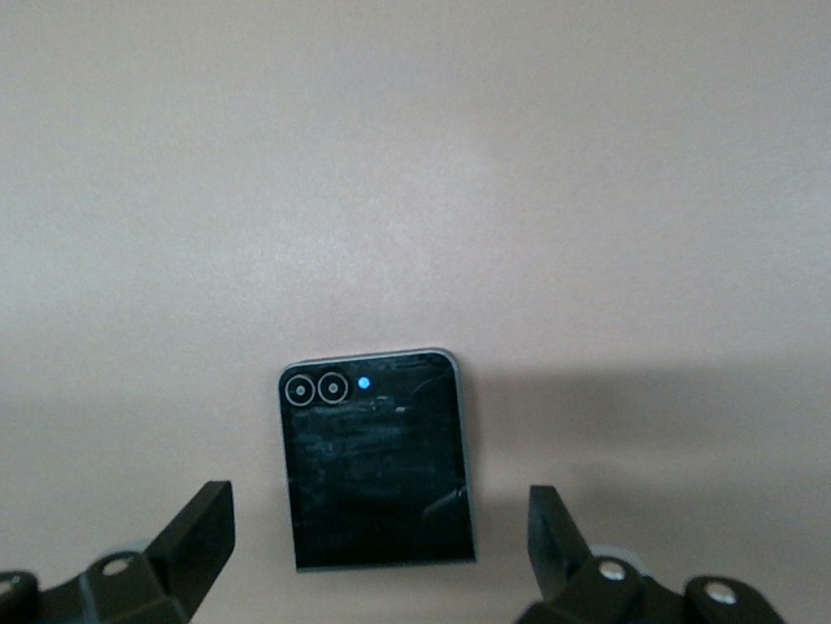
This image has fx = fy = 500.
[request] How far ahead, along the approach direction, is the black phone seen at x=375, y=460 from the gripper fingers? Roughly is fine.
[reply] 3 centimeters
